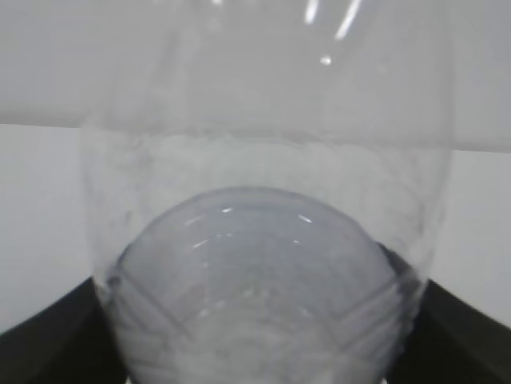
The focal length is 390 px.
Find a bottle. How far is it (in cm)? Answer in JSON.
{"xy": [211, 111], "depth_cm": 34.9}
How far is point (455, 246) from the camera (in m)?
0.26
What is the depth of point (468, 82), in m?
0.33
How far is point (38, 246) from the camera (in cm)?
24.8
